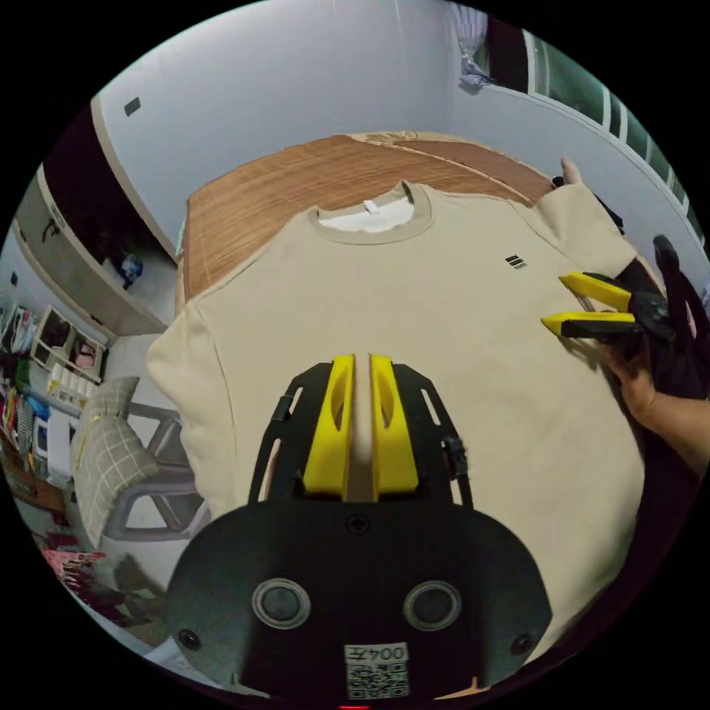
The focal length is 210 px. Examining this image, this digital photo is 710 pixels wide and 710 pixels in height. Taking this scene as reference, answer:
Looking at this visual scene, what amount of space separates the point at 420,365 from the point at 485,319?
10.4cm

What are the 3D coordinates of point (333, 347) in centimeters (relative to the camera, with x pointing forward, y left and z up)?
(20.0, 2.6, 1.3)

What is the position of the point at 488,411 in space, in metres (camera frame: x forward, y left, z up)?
(0.169, -0.120, -0.047)

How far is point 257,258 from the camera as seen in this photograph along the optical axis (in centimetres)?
26.5

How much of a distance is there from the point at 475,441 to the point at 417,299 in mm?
159

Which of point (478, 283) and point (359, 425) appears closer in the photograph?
point (359, 425)

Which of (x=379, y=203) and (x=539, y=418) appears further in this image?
(x=379, y=203)

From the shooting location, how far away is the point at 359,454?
0.518ft

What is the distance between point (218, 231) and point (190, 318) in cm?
29.0

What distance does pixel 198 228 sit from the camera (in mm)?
394

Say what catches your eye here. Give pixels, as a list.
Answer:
- mat [295,177]
- checked cushion [111,459]

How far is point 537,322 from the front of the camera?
209 millimetres

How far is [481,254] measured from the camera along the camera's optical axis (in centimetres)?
25.8

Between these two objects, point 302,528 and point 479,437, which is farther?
point 479,437

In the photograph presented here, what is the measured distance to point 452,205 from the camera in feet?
1.02

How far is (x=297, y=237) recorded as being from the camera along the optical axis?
0.881 feet

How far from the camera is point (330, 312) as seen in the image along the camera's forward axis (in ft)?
0.72

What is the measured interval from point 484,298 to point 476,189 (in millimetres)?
408
